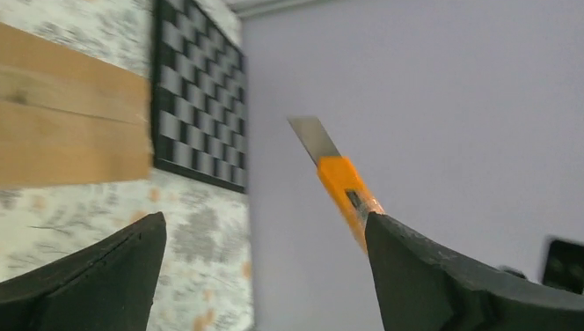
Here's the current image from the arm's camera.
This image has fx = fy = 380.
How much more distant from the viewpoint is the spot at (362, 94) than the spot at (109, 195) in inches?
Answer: About 15.1 inches.
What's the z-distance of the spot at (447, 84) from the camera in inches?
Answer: About 30.7 inches.
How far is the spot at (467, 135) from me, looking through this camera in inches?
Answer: About 29.9 inches.
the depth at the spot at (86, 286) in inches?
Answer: About 3.3 inches.
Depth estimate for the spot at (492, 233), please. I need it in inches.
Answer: About 28.8 inches.
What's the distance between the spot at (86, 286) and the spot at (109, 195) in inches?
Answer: About 15.7 inches.
